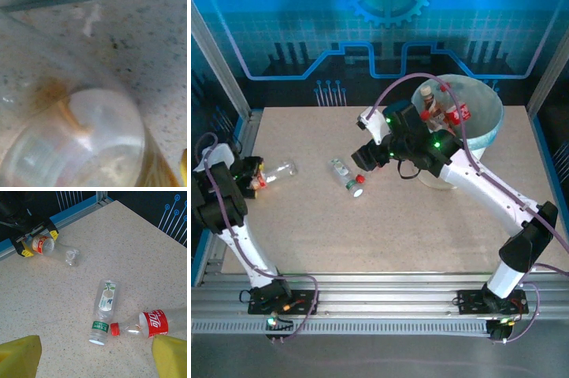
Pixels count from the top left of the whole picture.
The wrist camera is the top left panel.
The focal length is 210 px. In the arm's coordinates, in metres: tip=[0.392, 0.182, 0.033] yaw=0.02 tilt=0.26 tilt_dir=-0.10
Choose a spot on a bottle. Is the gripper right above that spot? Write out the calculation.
Bottle: pixel (79, 162)
Going straight down, the gripper lands at: (76, 125)
Gap right in the picture: about 0.000 m
Gap up in the picture: about -0.027 m
Picture right, in the arm's axes = (cos(yaw), sin(yaw)) = (cos(0.02), sin(0.02)) = (1.000, 0.020)
Picture up, in the arm's axes = (-sin(yaw), cos(yaw)) = (-0.020, 1.000)
Move = gap right * picture right + gap up * picture up = 0.000 * (1.000, 0.020) + (-0.027) * (-0.020, 1.000) = (0.001, -0.027) m
Target = tip + move = (0.392, 0.182) + (0.001, -0.027) = (0.393, 0.155) m
Distance to move = sqrt(0.001^2 + (-0.027)^2) = 0.027 m
Lined up (within 0.02 m)? 0.027 >= 0.02, so no
